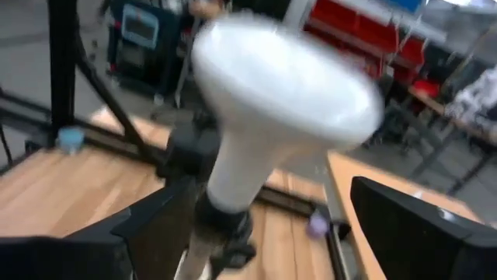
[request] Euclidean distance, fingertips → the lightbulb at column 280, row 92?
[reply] Estimated at 0.039 metres.
